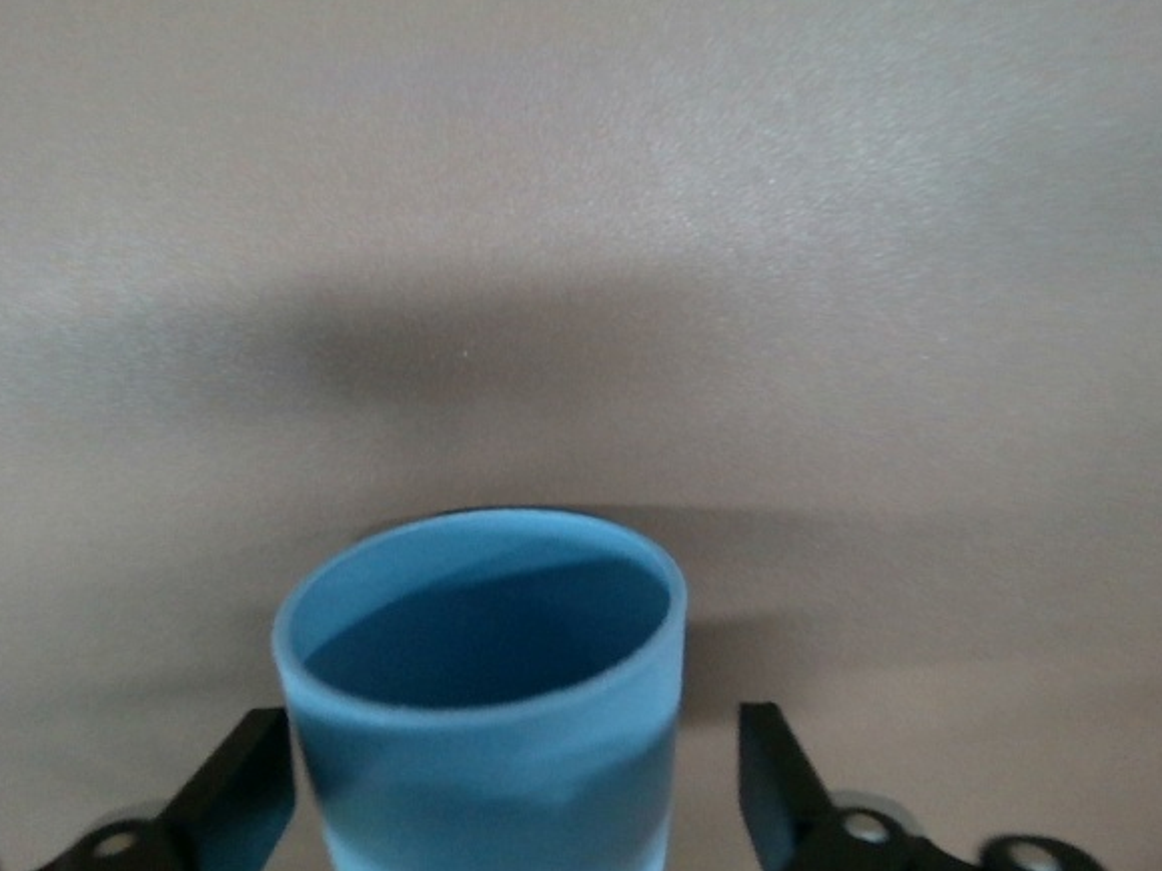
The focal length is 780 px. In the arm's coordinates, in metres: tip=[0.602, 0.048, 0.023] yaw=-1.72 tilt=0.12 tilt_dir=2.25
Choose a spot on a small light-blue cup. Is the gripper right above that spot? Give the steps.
Small light-blue cup: at (479, 663)
Spot straight below the gripper: (516, 723)
Error right in the image ≈ -0.011 m
Error up in the image ≈ 0.005 m
Image right, in the arm's axes = (cos(yaw), sin(yaw)) = (cos(-1.72), sin(-1.72)) = (-0.149, -0.989)
Image up, in the arm's axes = (-sin(yaw), cos(yaw)) = (0.989, -0.149)
Move = error right * image right + error up * image up = -0.011 * (-0.149, -0.989) + 0.005 * (0.989, -0.149) = (0.007, 0.010) m
New position = tip + move = (0.602, 0.048) + (0.007, 0.010) = (0.609, 0.058) m
Distance to move = sqrt(0.007^2 + 0.010^2) = 0.012 m
Lined up (within 0.02 m)? 0.012 < 0.02, so yes
